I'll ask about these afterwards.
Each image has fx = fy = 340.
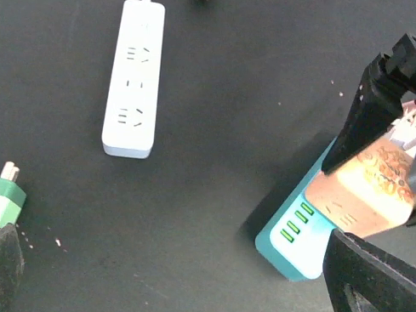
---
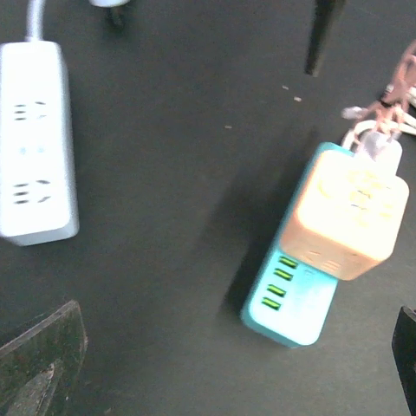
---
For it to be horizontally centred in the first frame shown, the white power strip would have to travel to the right.
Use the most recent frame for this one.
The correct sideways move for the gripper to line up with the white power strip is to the left.
